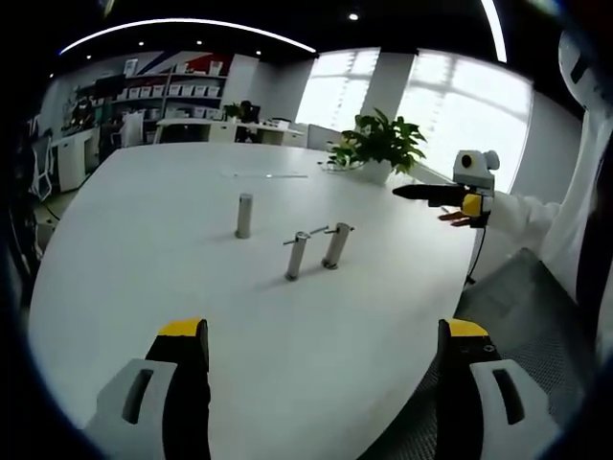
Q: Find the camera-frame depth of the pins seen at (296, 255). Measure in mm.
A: About 232 mm.
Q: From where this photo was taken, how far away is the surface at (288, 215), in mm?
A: About 397 mm.
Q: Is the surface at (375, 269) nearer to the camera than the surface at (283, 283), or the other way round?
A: The surface at (283, 283).
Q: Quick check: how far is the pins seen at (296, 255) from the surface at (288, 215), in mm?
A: About 179 mm.
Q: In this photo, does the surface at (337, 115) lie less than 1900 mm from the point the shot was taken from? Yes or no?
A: No.
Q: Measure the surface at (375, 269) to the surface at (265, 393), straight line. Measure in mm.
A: About 248 mm.
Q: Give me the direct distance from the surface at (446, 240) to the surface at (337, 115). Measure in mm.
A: About 3447 mm.
